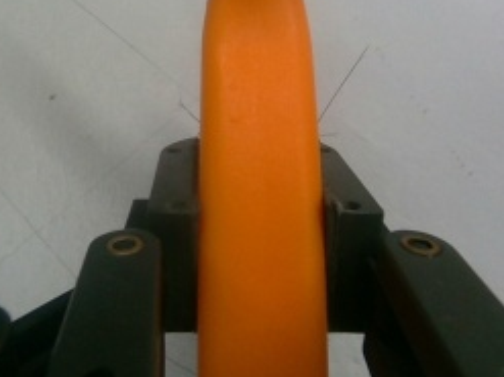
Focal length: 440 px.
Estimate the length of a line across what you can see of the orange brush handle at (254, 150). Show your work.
Actual size ≈ 2.2 cm
Edge pixels: (203, 150), (317, 150)
Apparent size = 317 − 203 = 114 px
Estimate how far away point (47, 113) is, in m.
0.208
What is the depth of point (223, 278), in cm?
7.8
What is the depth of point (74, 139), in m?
0.201
